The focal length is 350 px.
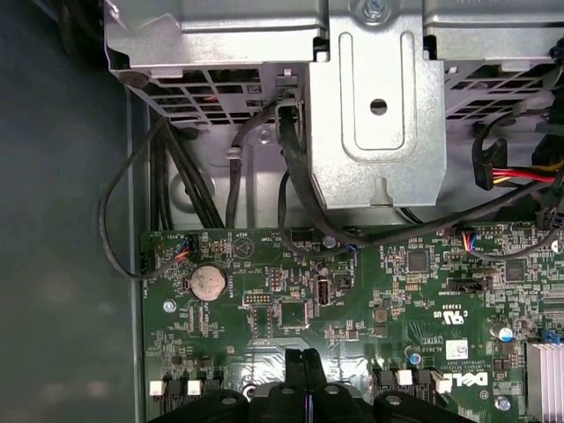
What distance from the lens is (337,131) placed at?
0.404 ft

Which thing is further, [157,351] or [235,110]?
[157,351]

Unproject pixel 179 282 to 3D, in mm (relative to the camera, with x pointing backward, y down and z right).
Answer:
(-204, 39, -60)

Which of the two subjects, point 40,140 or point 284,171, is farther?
point 284,171

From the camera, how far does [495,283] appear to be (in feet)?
0.67

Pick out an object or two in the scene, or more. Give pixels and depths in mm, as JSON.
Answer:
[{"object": "grey steel bracket", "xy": [375, 123], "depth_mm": 123}]

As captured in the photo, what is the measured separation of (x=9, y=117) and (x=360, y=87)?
0.12m

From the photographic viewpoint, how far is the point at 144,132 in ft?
0.67

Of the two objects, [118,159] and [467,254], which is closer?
[118,159]

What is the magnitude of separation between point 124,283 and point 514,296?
0.736 ft

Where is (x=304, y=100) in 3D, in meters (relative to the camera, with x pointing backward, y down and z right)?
(-0.137, -0.046, 0.009)

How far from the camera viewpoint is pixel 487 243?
0.672 ft

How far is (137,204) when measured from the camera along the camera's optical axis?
0.20m

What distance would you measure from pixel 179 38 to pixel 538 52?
13.1cm

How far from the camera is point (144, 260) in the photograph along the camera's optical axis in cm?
19.8

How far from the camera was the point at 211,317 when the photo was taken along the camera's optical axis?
0.20 meters

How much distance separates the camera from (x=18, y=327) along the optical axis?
0.11 metres

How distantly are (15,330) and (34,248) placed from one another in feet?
0.09
